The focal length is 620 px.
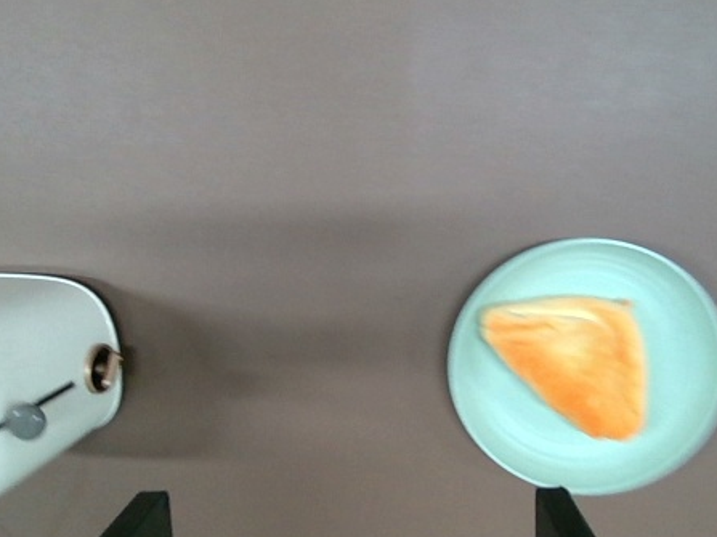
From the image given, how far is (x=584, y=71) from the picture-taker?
0.426m

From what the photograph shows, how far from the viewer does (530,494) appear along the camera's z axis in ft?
1.624

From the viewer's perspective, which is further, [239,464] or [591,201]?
[239,464]

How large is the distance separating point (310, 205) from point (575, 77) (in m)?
0.216

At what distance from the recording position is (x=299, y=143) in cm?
47.5

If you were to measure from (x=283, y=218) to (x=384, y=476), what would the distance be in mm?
230

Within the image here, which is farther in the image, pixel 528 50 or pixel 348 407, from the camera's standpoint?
pixel 348 407

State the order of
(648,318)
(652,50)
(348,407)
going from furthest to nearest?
(348,407) → (648,318) → (652,50)

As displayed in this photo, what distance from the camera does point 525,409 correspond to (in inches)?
18.55

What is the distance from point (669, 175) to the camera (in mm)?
429

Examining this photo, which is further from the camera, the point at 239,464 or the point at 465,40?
the point at 239,464

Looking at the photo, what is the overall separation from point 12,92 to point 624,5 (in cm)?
47.3

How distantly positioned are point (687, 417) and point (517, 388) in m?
0.129

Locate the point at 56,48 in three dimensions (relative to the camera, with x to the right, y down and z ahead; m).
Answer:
(-0.235, -0.172, 0.497)

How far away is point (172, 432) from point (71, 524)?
14.8 centimetres

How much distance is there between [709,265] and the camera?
1.426 ft

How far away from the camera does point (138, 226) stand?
51.4 cm

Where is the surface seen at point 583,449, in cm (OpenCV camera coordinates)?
(17.5, 14.1, 46.8)

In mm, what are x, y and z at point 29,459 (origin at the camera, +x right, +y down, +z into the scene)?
(-224, 131, 433)

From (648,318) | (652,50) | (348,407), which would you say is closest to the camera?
(652,50)

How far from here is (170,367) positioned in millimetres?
534

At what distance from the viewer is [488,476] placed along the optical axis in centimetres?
49.9

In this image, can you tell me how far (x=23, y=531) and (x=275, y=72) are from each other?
1.598ft
